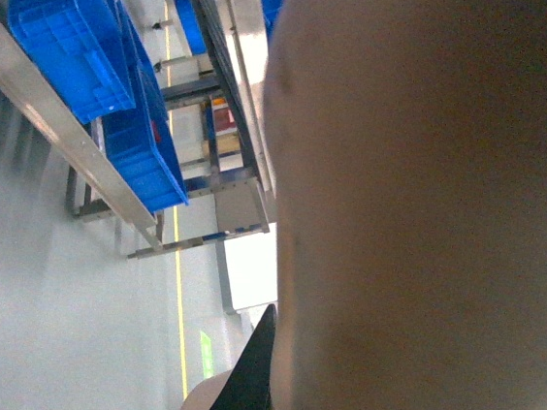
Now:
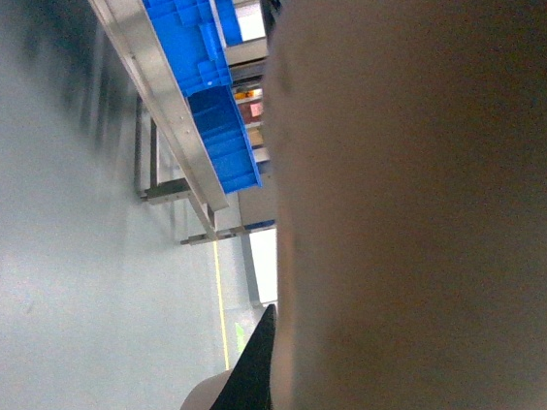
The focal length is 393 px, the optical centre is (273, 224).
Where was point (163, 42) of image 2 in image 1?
[48, 71]
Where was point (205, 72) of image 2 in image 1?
[102, 97]
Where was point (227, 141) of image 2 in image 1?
[140, 162]
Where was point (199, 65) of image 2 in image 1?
[94, 91]
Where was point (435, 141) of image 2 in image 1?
on the gripper
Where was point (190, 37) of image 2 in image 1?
[78, 65]
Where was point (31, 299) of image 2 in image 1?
out of view
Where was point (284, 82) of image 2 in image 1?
on the gripper
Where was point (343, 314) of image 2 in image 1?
on the gripper
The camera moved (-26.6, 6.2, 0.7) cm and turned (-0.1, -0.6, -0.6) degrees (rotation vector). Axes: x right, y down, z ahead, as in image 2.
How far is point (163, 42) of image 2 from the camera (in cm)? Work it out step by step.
In image 1: (48, 71)
Lens distortion: small
With the camera's turn undone = (48, 71) rotated by (0.1, 0.6, 0.6) degrees = (55, 69)
Disparity in x = 55 - 163 = -108 px
Pixels from centre = 55 - 273 = -218 px
Depth = (focal length · move right - pixels from centre · move ahead) / disparity = (393 · (-26.6) - (-218) · 0.7) / (-108) = (-10453.8 - (-152.6)) / (-108) = -10301.2 / (-108) = 95.4 cm
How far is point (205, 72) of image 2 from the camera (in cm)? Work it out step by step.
In image 1: (102, 97)
Lens distortion: small
With the camera's turn undone = (102, 97) rotated by (0.1, 0.6, 0.6) degrees = (108, 95)
Disparity in x = 108 - 205 = -97 px
Pixels from centre = 108 - 273 = -165 px
Depth = (focal length · move right - pixels from centre · move ahead) / disparity = (393 · (-26.6) - (-165) · 0.7) / (-97) = (-10453.8 - (-115.5)) / (-97) = -10338.3 / (-97) = 106.6 cm
